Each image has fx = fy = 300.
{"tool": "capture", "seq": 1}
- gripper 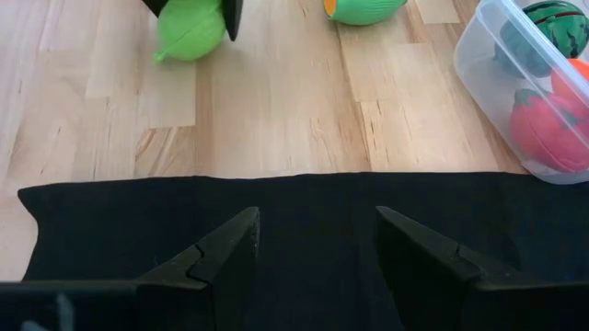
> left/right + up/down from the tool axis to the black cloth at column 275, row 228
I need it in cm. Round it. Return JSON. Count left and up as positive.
{"left_cm": 2, "up_cm": -6}
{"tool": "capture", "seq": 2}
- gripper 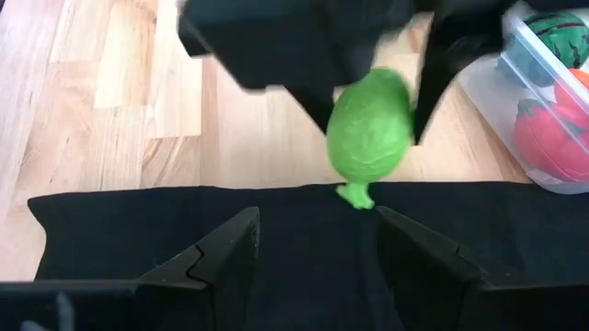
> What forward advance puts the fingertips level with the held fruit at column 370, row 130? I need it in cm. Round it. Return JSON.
{"value_cm": 6}
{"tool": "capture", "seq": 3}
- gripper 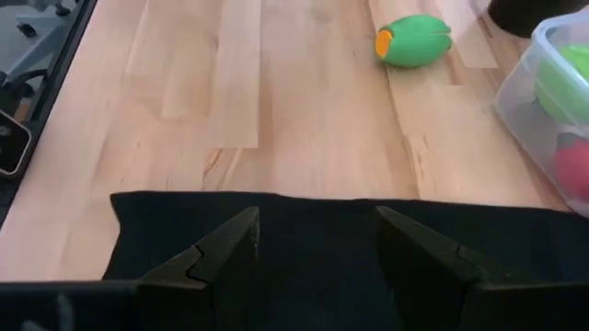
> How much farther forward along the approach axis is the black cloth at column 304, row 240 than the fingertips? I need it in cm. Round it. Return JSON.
{"value_cm": 9}
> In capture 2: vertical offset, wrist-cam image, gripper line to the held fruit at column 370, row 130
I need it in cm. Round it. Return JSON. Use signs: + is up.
{"up_cm": 2}
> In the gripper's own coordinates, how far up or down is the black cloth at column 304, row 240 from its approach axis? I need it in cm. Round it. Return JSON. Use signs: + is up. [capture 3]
{"up_cm": -7}
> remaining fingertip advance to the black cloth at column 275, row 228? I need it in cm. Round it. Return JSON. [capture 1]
{"value_cm": 8}
